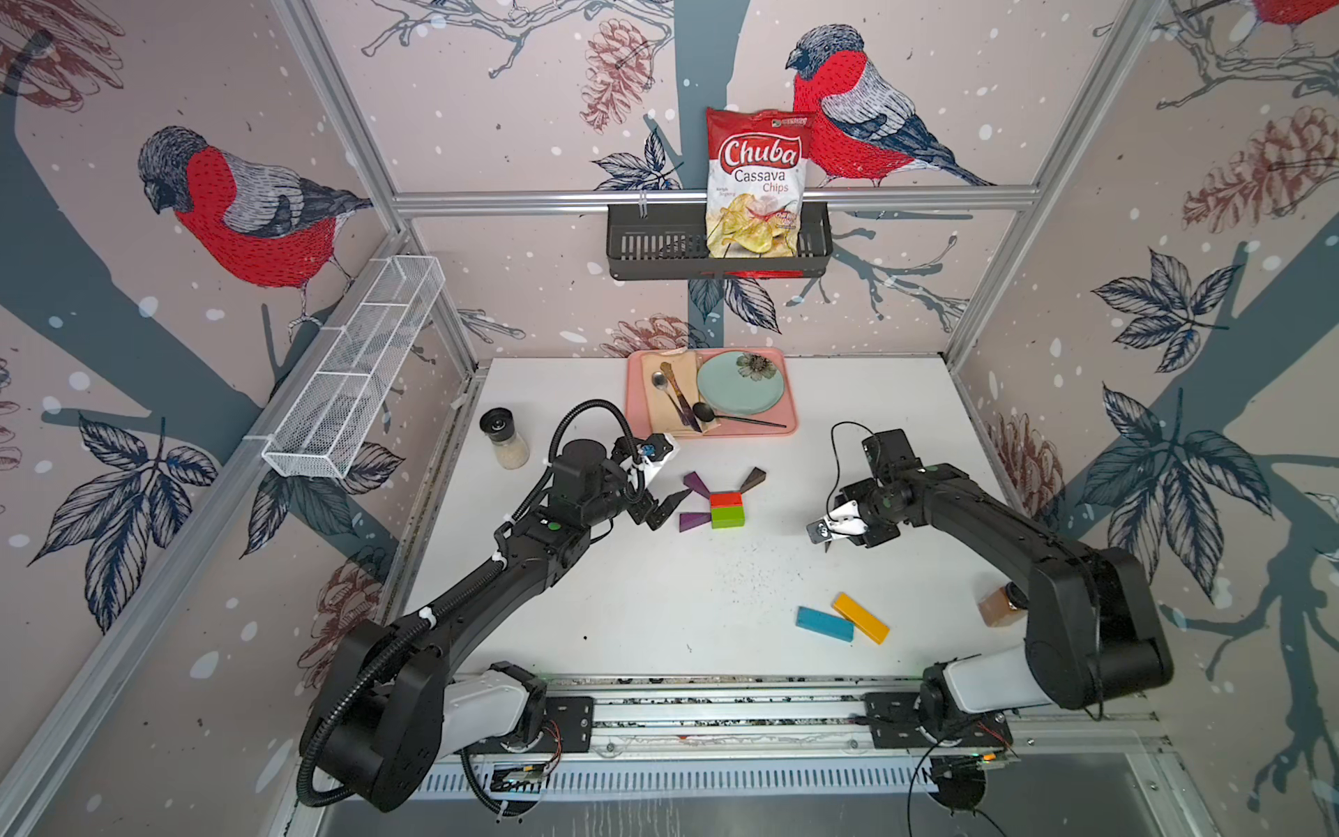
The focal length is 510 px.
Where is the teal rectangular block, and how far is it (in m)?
(812, 619), 0.841 m
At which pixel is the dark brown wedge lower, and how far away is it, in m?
(757, 476), 0.993 m
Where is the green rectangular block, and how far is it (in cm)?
(721, 515), 94.8 cm
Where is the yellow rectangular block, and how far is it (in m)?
(860, 617), 0.844 m
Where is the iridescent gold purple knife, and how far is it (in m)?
(667, 369), 1.206 m
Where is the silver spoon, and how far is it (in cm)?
(659, 379), 116.8 cm
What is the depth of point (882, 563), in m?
0.905
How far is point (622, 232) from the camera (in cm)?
95.8
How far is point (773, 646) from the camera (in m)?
0.823
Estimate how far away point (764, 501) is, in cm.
96.9
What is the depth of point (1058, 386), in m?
0.927
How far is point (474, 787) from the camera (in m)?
0.697
